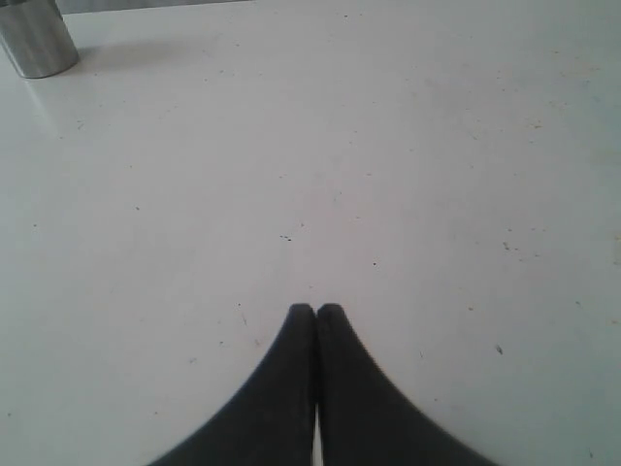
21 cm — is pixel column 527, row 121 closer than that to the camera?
no

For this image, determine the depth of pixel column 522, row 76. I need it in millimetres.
About 470 mm.

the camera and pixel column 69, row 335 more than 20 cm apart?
yes

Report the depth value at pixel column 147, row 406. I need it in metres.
Its depth is about 0.234 m.

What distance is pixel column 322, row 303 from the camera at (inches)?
It's 10.8 in away.

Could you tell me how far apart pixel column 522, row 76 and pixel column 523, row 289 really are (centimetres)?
Somewhere around 27.9 cm.

